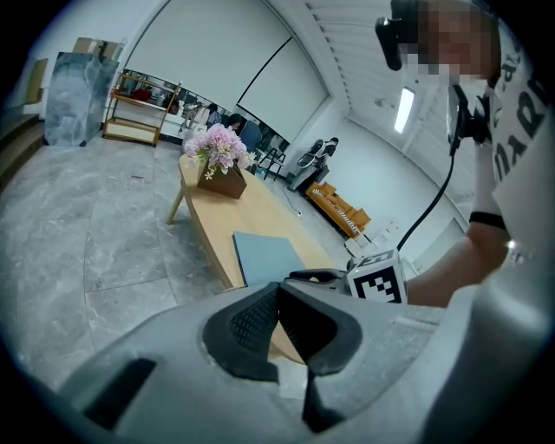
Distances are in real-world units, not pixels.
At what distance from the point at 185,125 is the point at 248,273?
2.123m

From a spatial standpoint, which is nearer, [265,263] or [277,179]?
[265,263]

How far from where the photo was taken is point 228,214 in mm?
387

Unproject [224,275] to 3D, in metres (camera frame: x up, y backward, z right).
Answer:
(-0.121, -0.252, -0.111)

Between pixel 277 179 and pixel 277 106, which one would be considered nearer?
pixel 277 106

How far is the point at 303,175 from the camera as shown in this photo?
116.88 inches

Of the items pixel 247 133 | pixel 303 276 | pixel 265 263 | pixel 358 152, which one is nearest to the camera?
pixel 303 276

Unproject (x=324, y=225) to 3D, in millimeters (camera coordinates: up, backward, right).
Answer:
(-154, -2751, 1045)

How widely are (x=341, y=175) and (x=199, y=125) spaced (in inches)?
138.76

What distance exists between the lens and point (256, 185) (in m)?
0.732

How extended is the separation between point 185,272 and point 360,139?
4.527 meters

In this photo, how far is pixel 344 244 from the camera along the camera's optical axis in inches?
102.90

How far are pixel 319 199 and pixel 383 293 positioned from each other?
323.0 cm

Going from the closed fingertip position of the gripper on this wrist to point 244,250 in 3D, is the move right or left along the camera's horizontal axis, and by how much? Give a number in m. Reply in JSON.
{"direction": "left", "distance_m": 0.085}

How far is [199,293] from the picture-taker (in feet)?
1.789

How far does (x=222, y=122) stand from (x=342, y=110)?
3.371 m

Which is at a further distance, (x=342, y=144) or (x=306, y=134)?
(x=342, y=144)

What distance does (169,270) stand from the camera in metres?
0.528

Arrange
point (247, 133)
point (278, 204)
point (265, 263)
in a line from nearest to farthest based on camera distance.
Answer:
point (265, 263), point (278, 204), point (247, 133)

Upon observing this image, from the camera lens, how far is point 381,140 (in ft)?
8.919

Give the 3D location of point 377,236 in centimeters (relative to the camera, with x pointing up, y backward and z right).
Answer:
(-44.5, -269.7, 243.9)

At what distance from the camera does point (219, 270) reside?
0.263 metres

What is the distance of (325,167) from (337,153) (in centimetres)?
75.5

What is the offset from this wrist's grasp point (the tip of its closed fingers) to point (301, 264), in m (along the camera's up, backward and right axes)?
(-0.094, -0.292, 0.071)

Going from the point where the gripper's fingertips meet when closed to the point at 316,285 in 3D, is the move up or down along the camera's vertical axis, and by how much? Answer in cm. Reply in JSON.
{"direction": "down", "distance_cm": 5.5}

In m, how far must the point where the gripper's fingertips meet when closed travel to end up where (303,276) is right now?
0.166

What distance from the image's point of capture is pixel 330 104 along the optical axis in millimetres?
2481
